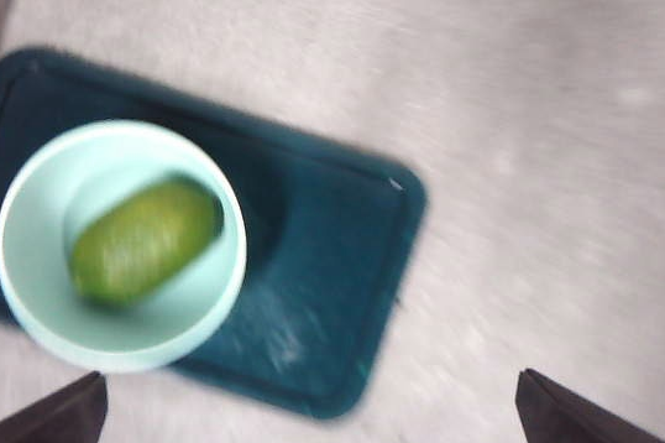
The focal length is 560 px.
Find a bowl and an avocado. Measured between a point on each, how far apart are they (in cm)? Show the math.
Bowl: pixel (29, 313), depth ~ 27.4 cm
Avocado: pixel (142, 241), depth ~ 28.2 cm
Difference in the image plane ~ 6.3 cm
Depth difference = 28.2 - 27.4 = 0.8 cm
Straight-line distance = sqrt(difference in the image plane**2 + depth difference**2) = sqrt(6.3**2 + 0.8**2) = 6.4 cm
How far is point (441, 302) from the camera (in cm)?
34.1
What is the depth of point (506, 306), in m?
0.343
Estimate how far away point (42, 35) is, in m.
0.331
